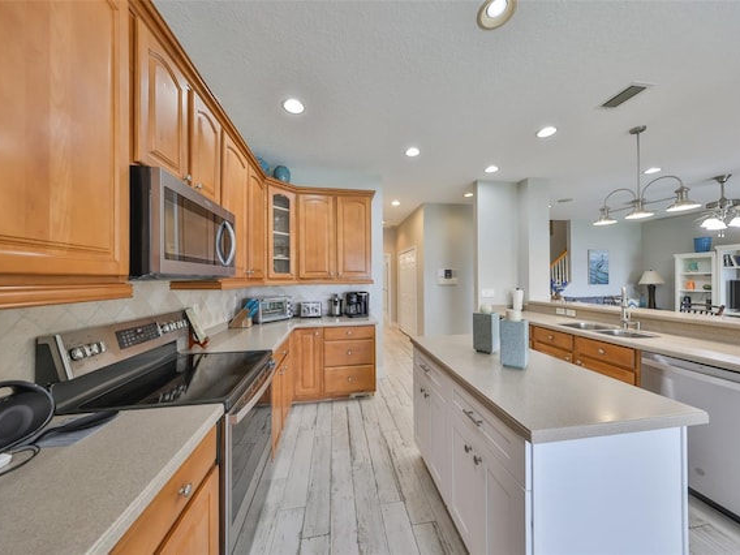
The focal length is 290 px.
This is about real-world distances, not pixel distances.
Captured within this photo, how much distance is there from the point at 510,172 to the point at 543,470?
12.2ft

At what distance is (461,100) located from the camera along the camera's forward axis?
7.17 feet

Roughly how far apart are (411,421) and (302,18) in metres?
3.06

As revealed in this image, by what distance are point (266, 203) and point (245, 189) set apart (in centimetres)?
60

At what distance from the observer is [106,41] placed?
934mm

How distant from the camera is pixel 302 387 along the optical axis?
120 inches

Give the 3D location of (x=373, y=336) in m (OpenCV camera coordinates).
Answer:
(0.05, 0.66, 3.19)

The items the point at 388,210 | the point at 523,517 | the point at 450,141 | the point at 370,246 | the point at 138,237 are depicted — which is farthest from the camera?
the point at 388,210

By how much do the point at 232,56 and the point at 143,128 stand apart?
106 centimetres

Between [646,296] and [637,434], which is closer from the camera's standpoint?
[637,434]

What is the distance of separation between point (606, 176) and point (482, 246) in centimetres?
193

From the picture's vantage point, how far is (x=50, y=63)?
76 centimetres

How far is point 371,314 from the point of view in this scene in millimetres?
3673

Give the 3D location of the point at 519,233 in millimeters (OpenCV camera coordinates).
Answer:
(2206, -642, 4128)

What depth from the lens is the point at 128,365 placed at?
142cm

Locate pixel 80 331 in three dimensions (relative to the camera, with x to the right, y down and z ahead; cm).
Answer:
(-116, 22, 120)

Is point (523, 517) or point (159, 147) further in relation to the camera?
point (159, 147)

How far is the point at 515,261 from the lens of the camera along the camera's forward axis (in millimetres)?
4173

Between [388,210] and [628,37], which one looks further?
[388,210]

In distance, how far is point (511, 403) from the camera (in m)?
1.02

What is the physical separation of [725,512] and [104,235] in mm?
3235

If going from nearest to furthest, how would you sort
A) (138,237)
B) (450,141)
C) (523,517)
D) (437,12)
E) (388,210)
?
(523,517), (138,237), (437,12), (450,141), (388,210)

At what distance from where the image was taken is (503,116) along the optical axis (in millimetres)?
2402
